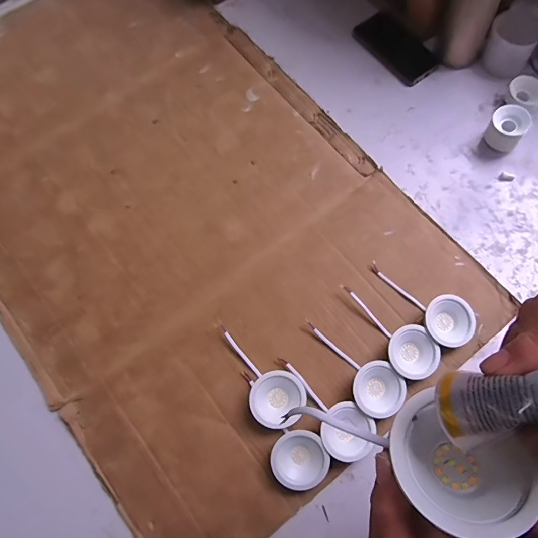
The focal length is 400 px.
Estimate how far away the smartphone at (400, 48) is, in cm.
73.2
